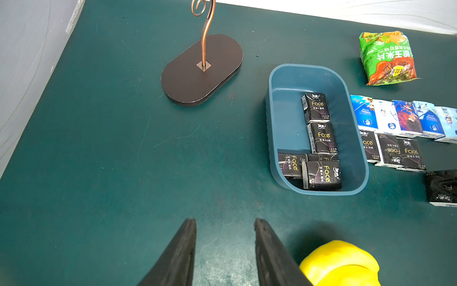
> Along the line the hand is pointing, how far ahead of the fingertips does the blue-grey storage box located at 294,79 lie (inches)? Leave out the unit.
12.4
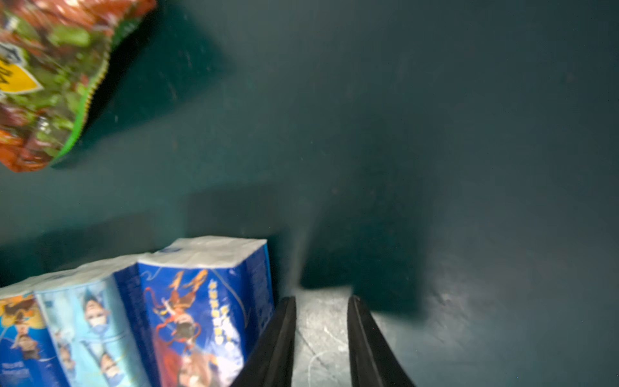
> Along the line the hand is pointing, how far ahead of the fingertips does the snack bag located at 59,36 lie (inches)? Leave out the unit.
1.4
